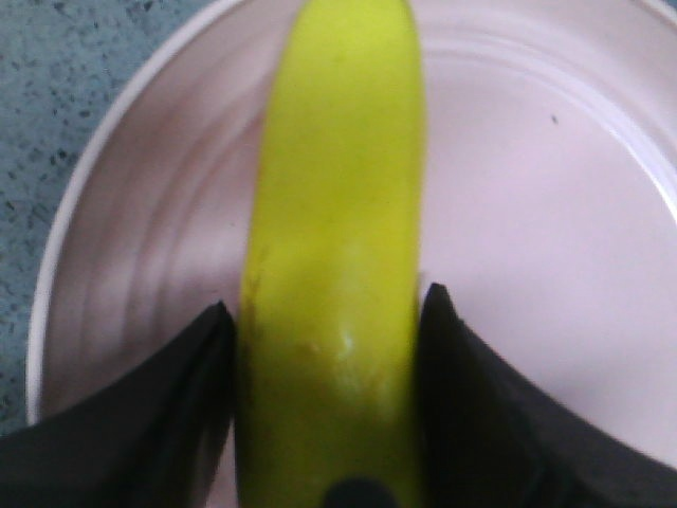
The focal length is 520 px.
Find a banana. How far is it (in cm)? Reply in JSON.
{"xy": [333, 243], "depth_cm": 10.8}
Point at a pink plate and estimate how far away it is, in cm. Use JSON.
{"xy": [551, 212], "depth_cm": 15.3}
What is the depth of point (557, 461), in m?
0.067
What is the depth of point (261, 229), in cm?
11.6
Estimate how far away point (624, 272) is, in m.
0.152
